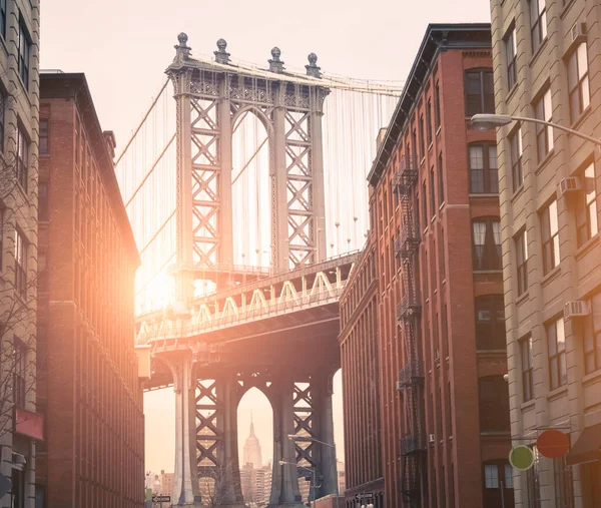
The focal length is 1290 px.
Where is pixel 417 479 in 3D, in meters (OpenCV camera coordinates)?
(6.09, 11.77, 67.25)

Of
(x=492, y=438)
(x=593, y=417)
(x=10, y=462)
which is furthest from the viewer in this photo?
(x=492, y=438)

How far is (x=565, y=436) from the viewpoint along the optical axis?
1088 inches

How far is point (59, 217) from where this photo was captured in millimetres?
60000

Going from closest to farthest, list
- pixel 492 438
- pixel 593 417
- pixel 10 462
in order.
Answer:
1. pixel 593 417
2. pixel 10 462
3. pixel 492 438

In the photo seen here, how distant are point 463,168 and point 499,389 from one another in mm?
9702

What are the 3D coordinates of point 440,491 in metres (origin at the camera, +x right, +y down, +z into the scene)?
(6.45, 10.95, 59.41)

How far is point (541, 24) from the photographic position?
36.7 meters

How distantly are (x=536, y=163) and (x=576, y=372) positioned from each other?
23.9 feet

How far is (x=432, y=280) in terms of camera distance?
60812 millimetres

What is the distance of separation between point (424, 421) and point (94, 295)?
19.7m

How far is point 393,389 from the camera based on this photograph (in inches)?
3113

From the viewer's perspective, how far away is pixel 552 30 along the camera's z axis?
34375mm

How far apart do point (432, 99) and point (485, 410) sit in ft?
48.8

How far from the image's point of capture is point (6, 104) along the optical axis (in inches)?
1529

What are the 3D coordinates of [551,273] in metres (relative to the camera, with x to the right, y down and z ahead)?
(6.81, 0.52, 34.97)

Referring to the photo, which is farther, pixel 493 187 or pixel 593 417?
pixel 493 187

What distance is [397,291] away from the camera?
7412cm

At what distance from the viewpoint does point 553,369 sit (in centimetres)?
3538

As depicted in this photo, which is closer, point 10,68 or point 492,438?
point 10,68

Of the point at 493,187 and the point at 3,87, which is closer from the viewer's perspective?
the point at 3,87

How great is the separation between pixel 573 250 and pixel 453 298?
2296 cm

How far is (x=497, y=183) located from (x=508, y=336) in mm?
17427
